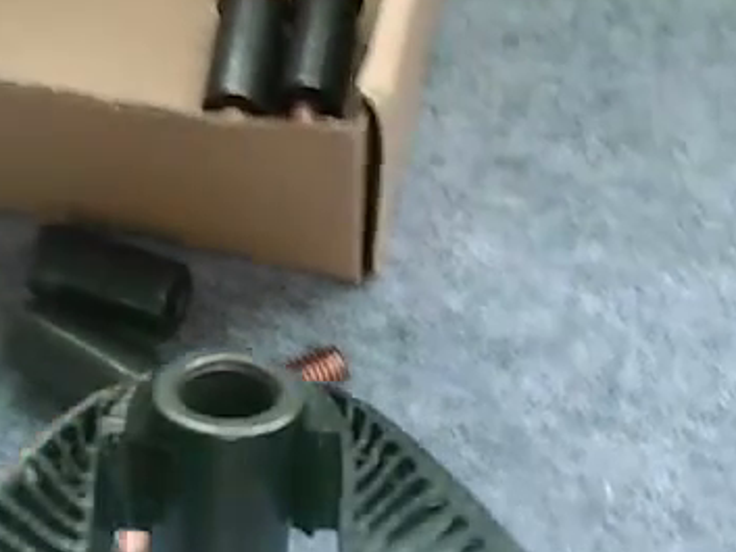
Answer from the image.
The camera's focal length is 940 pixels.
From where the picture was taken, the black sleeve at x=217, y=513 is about 0.108 metres away.
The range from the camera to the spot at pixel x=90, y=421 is 0.113 metres.
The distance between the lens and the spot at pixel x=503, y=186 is 0.244 metres.
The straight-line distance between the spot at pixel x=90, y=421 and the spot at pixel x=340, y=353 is 0.105 metres.
